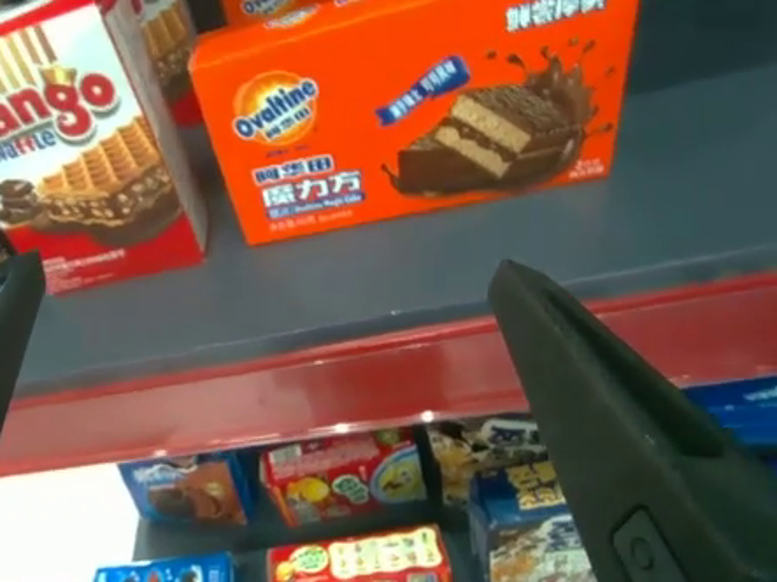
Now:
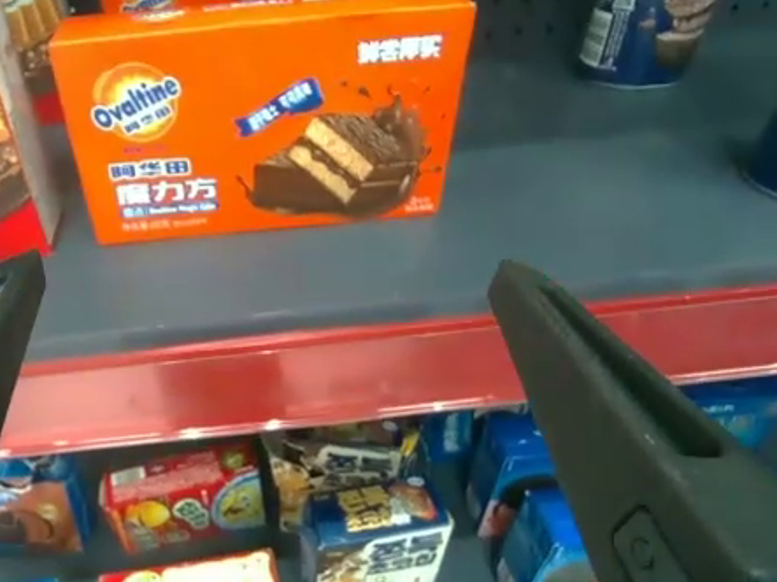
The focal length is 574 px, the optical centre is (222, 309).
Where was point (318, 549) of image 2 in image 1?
[489, 527]
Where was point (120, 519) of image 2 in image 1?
[281, 495]
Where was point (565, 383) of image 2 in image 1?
on the gripper
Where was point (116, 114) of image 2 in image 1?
[257, 122]
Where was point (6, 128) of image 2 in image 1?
[156, 152]
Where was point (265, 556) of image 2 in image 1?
[431, 532]
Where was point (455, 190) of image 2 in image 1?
[629, 147]
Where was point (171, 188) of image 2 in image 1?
[314, 185]
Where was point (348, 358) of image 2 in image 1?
hidden
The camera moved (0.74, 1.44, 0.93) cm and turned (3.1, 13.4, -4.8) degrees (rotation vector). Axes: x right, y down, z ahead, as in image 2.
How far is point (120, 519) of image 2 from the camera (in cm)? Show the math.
Same point in image 1: (281, 495)
Lens distortion: small
With the camera's turn undone = (281, 495) rotated by (-3.1, -13.4, 4.8) degrees = (128, 530)
Shift in y = 530 - 519 = 11 px
Pixels from centre = 530 - 309 = 221 px
Depth = (focal length · move down - pixels from centre · move ahead) / shift = (574 · 1.44 - 221 · 0.93) / 11 = (826.56 - 205.53) / 11 = 621.03 / 11 = 56.5 cm
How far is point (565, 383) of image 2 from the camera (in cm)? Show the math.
Same point in image 1: it moves with the camera, so can't triangulate
Depth by eye ≈ 9.8 cm
